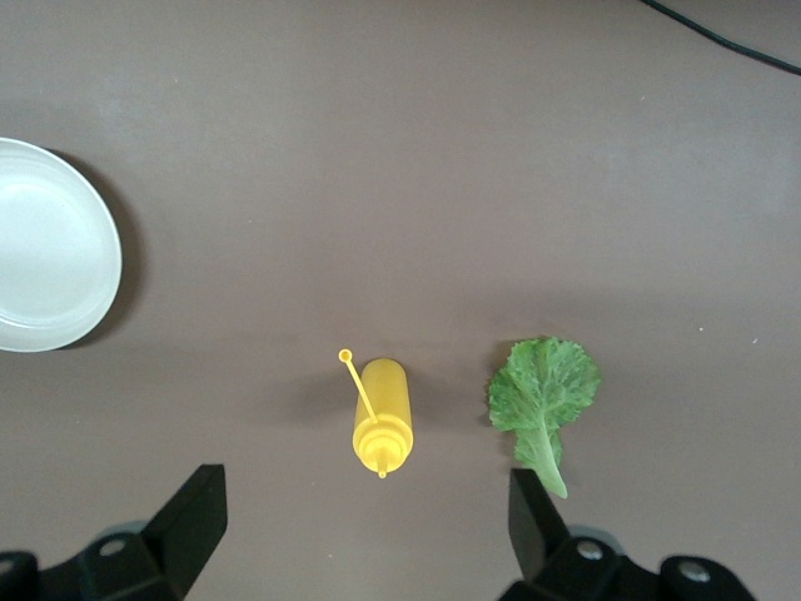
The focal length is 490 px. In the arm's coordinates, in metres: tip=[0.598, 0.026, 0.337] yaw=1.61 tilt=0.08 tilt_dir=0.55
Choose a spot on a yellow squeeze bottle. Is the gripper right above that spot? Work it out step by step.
Yellow squeeze bottle: pixel (382, 428)
Spot straight below the gripper: (376, 300)
Offset right in the picture: about 0.003 m
Offset up in the picture: about -0.074 m
Picture right, in the arm's axes = (cos(yaw), sin(yaw)) = (cos(1.61), sin(1.61)) = (-0.039, 0.999)
Picture up, in the arm's axes = (-sin(yaw), cos(yaw)) = (-0.999, -0.039)
Move = offset right * picture right + offset up * picture up = 0.003 * (-0.039, 0.999) + (-0.074) * (-0.999, -0.039) = (0.074, 0.006) m
New position = tip + move = (0.598, 0.026) + (0.074, 0.006) = (0.672, 0.032) m
Length of the move = sqrt(0.074^2 + 0.006^2) = 0.074 m
Lined up (within 0.02 m)? 0.074 >= 0.02, so no
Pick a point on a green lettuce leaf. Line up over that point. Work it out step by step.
Green lettuce leaf: pixel (548, 378)
Spot straight below the gripper: (376, 300)
Offset right in the picture: about 0.177 m
Offset up in the picture: about -0.084 m
Picture right, in the arm's axes = (cos(yaw), sin(yaw)) = (cos(1.61), sin(1.61)) = (-0.039, 0.999)
Picture up, in the arm's axes = (-sin(yaw), cos(yaw)) = (-0.999, -0.039)
Move = offset right * picture right + offset up * picture up = 0.177 * (-0.039, 0.999) + (-0.084) * (-0.999, -0.039) = (0.077, 0.180) m
New position = tip + move = (0.598, 0.026) + (0.077, 0.180) = (0.675, 0.206) m
Length of the move = sqrt(0.077^2 + 0.180^2) = 0.196 m
Lined up before moving (within 0.02 m)? 0.196 >= 0.02, so no
